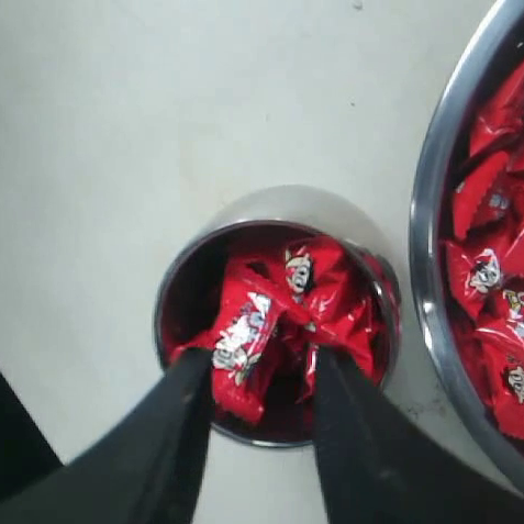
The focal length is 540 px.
Tell me the horizontal and vertical moves to align the end effector with the steel bowl located at (505, 37). Give it in centimeters. Answer: Translate 7 cm right and 7 cm up.
The steel bowl located at (505, 37): how far in front of the fingers, along the direction the hand points? Give it in centimeters. Answer: Close to 7 cm.
